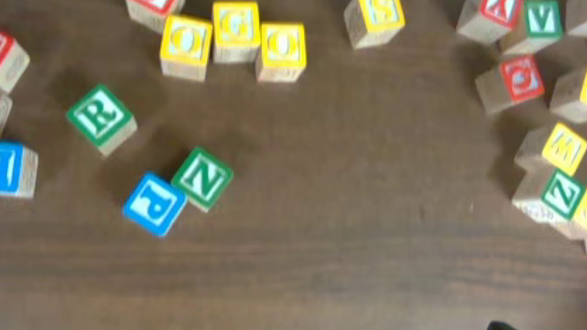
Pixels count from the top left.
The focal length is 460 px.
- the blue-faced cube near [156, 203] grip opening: 3.0 centimetres
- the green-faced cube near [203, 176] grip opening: 3.0 centimetres
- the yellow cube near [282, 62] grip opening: 3.2 centimetres
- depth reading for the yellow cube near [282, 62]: 30.9 centimetres
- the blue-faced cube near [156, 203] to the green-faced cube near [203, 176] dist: 3.4 centimetres
